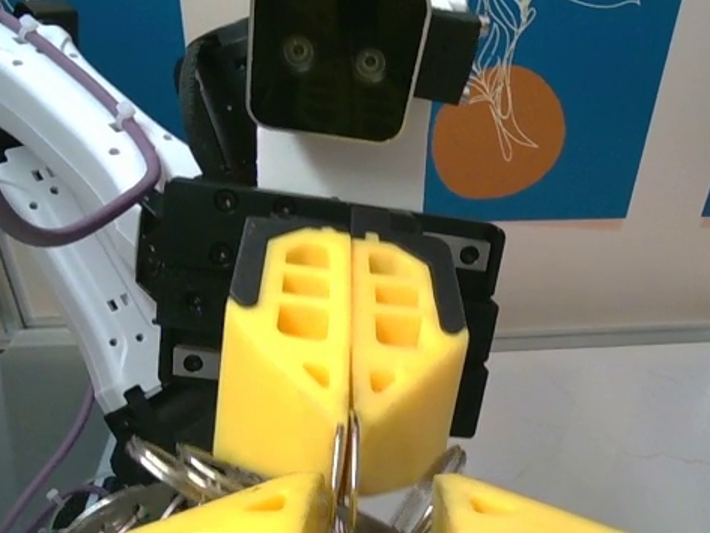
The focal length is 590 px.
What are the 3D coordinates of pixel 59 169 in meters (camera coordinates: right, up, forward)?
(-0.170, 0.056, 0.346)

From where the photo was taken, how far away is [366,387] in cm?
10.4

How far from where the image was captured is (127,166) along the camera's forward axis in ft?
1.061

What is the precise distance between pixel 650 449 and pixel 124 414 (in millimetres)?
499

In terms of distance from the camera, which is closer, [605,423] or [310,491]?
[310,491]

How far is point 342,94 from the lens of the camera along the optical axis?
15.4 cm

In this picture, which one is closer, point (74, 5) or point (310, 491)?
point (310, 491)

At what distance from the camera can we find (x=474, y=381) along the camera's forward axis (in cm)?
17.7

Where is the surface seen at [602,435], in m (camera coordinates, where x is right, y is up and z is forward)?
(0.257, -0.176, 0.599)

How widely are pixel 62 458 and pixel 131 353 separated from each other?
0.702ft

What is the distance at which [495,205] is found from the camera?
0.743 m

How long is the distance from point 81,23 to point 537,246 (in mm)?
588

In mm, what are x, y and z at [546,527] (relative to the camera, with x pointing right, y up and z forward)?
(23, -32, 70)

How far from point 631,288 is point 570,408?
0.280m

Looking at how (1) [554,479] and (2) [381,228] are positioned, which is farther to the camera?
(1) [554,479]

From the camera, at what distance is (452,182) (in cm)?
72.1

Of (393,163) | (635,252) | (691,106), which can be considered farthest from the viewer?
(635,252)

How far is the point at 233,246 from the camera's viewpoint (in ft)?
0.543

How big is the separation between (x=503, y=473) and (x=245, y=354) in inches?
19.98

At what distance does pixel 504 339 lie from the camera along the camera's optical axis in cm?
80.2

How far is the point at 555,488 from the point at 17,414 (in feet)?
1.791

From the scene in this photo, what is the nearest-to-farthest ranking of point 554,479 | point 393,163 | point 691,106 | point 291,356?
point 291,356, point 393,163, point 554,479, point 691,106

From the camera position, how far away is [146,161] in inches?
12.81
